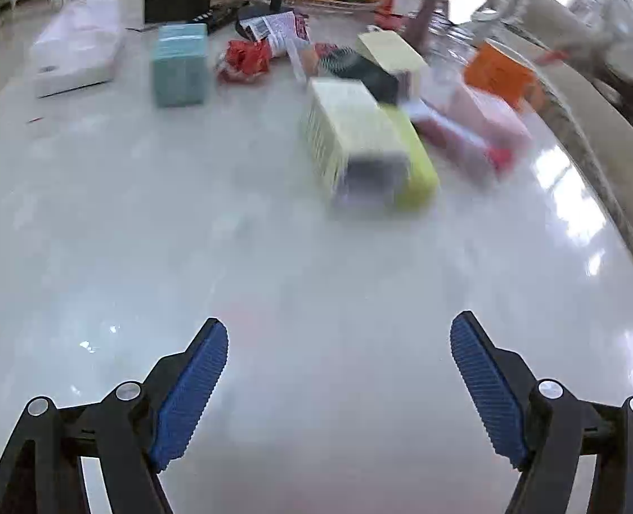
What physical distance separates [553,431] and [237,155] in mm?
244

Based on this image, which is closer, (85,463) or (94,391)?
(85,463)

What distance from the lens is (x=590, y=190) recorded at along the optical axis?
34.3cm

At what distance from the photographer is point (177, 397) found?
76mm

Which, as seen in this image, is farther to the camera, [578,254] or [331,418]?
[578,254]

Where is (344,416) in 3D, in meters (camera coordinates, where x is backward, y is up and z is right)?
(-0.155, -0.078, 0.013)

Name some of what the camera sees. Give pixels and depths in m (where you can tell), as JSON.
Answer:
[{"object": "pale yellow carton", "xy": [349, 135], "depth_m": 0.202}, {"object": "teal box", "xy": [180, 64], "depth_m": 0.235}, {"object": "red wrapper", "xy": [456, 140], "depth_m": 0.272}, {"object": "lime box", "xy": [414, 156]}]

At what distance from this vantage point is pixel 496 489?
0.457 ft

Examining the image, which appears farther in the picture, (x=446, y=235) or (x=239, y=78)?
(x=239, y=78)

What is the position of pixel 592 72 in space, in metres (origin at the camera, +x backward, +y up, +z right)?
(-0.929, 0.748, 1.135)

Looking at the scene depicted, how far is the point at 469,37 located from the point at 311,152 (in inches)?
17.63

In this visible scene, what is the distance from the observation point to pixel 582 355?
19.8cm

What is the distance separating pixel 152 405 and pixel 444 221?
229mm

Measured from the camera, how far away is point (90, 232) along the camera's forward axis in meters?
0.179

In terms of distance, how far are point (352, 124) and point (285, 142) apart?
70 millimetres

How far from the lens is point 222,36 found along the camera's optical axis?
1.193 ft

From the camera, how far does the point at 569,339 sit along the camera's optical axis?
0.205m

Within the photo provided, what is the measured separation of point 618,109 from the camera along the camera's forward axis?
83.3cm
